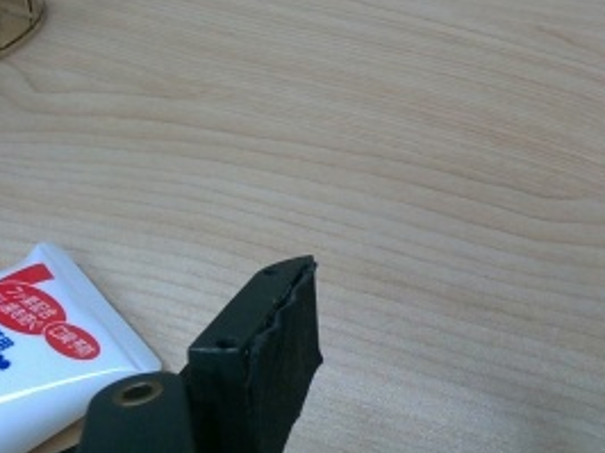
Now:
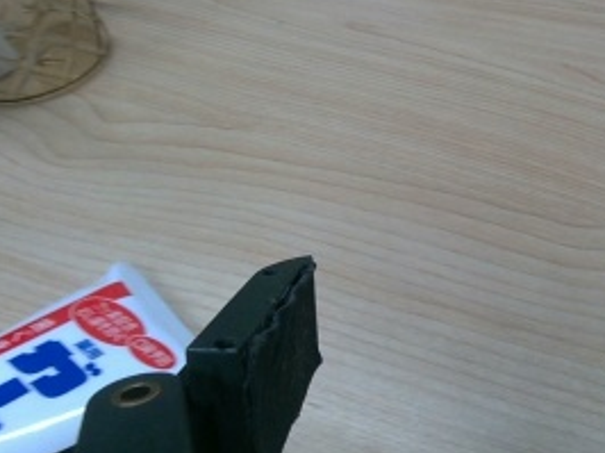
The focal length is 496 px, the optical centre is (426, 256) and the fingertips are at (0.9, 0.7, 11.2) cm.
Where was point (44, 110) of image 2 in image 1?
out of view
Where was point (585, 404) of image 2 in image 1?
[555, 388]
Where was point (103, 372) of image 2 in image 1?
[12, 364]
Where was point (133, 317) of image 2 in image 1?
[52, 303]
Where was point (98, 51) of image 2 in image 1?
[31, 15]
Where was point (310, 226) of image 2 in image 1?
[260, 201]
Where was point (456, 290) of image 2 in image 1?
[416, 267]
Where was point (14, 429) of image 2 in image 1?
out of view
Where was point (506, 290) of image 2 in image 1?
[471, 266]
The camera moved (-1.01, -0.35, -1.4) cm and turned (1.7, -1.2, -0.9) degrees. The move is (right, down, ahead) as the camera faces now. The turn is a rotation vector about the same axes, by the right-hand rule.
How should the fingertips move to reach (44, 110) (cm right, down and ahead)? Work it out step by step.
Same point in image 1: out of view, so can't triangulate
Depth by eye ≈ 22.7 cm
Right of the camera ≈ -17.7 cm
Down from the camera ≈ -6.8 cm
Offset = (right, down, depth) - fingertips = (-17.7, -6.8, 22.7) - (0.9, 0.7, 11.2) = (-18.6, -7.5, 11.5) cm
Between the fingers? no
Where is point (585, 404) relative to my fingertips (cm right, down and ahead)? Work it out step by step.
Same point in image 1: (555, 388)
Lens distortion: small
With the camera's turn undone = (555, 388) rotated by (-1.7, 1.2, 0.9) degrees = (565, 407)
Parallax in x = 565 - 585 = -20 px
Pixels from centre = 565 - 426 = 139 px
Depth = (focal length * move right - pixels from centre * move ahead) / parallax = (496 * (-1.01) - 139 * (-1.4)) / (-20) = (-500.96 - (-194.6)) / (-20) = -306.36 / (-20) = 15.3 cm
Right of the camera = (x - centre x) * depth / focal length = (585 - 426) * 15.3 / 496 = 4.9 cm
Down from the camera = (y - centre y) * depth / focal length = (404 - 256) * 15.3 / 496 = 4.6 cm
Offset = (right, down, depth) - fingertips = (4.9, 4.6, 15.3) - (0.9, 0.7, 11.2) = (4.0, 3.9, 4.1) cm
Between the fingers? no
